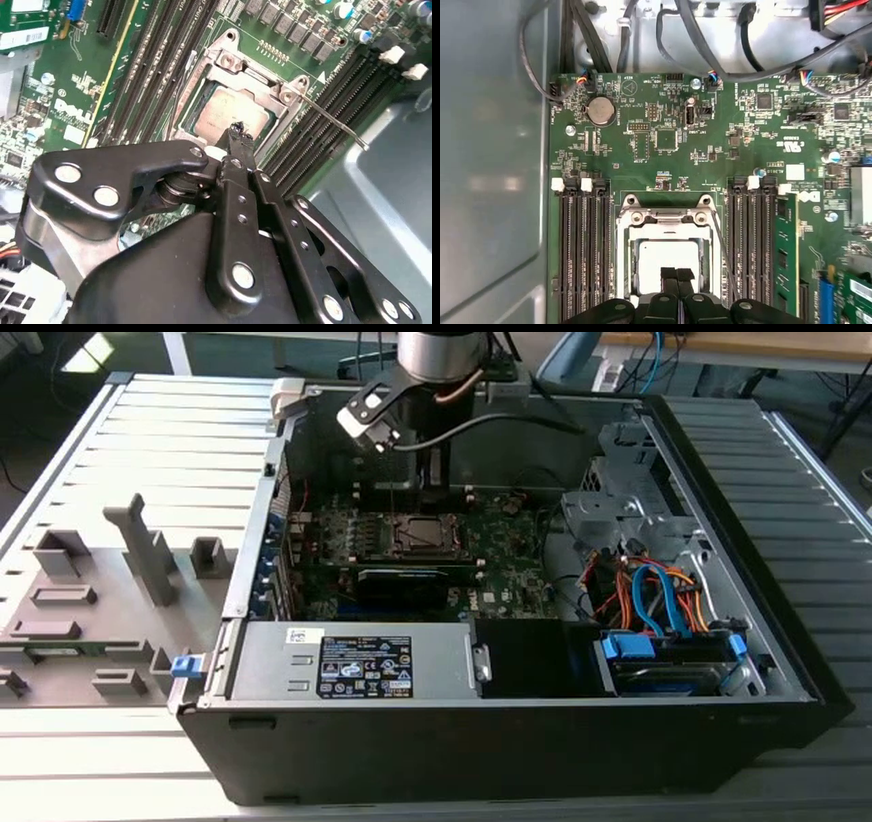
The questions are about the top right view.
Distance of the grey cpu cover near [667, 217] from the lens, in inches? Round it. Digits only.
8
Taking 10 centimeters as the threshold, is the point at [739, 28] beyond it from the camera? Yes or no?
Yes
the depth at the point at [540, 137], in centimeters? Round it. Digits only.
19
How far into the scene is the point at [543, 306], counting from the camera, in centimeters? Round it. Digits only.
20
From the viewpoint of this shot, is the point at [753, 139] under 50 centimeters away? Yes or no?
Yes
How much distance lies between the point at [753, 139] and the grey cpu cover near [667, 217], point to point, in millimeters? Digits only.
87
